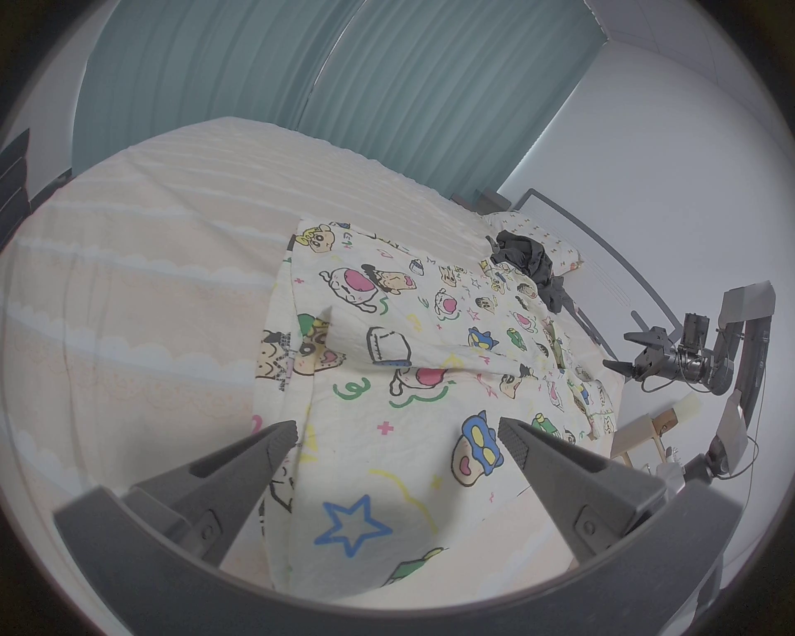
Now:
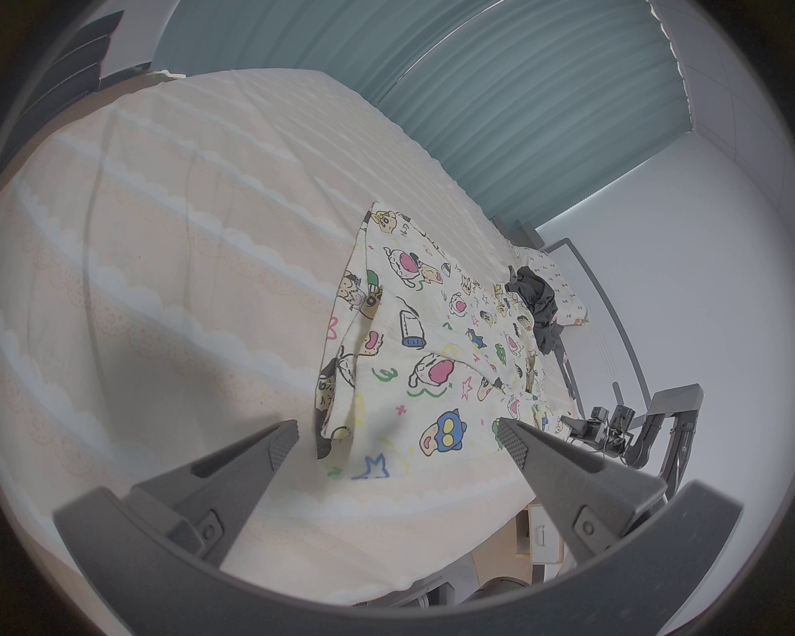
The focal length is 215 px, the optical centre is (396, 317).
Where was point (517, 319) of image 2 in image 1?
[518, 290]
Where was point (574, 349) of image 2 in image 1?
[580, 294]
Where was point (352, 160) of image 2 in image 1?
[267, 185]
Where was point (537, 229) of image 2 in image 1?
[498, 191]
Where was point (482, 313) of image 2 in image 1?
[479, 301]
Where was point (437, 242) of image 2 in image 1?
[394, 239]
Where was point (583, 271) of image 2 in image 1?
[559, 215]
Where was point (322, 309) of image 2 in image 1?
[236, 408]
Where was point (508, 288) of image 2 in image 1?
[495, 260]
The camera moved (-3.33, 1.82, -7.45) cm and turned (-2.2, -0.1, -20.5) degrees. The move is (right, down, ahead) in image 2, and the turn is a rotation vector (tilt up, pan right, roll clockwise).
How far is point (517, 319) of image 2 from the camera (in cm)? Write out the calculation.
In image 1: (518, 290)
Lens distortion: too large to triangulate
Depth by eye ≈ 53.8 cm
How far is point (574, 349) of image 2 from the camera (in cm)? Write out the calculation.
In image 1: (580, 294)
Lens distortion: too large to triangulate
Depth by eye ≈ 114.2 cm
